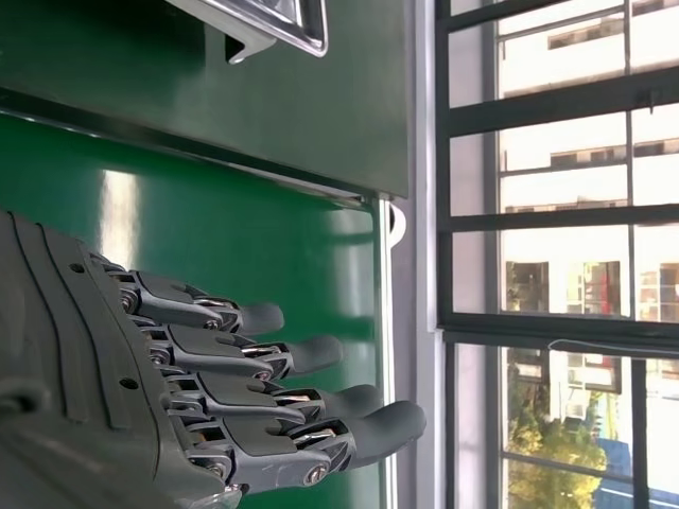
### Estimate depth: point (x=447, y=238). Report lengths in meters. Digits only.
2.71

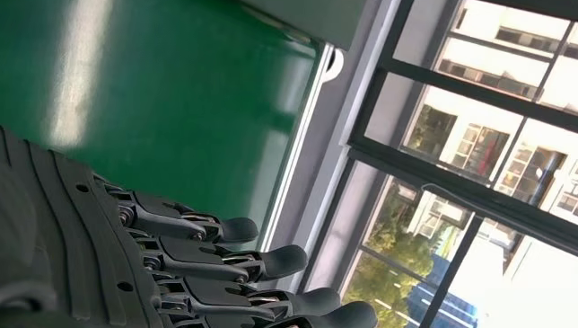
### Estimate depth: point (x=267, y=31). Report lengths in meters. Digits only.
0.60

